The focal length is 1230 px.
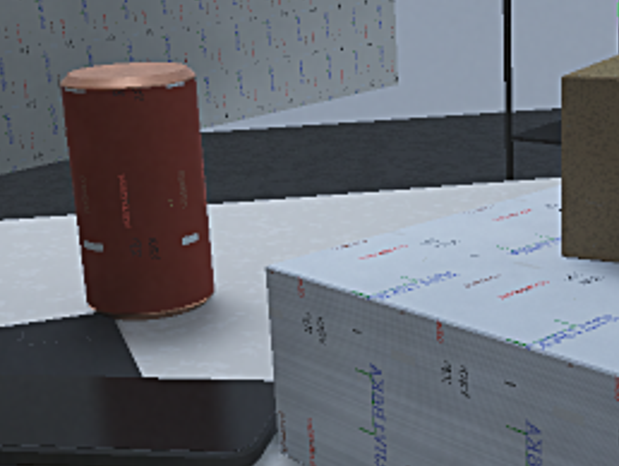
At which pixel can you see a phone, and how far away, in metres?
(89,423), 0.486 metres

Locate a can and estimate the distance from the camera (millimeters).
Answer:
(140, 188), 610 millimeters

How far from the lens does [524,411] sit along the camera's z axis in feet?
1.173

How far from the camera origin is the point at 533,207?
1.663ft

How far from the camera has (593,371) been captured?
332 millimetres

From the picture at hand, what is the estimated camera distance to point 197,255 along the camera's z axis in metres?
0.634

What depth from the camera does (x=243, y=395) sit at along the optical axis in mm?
504
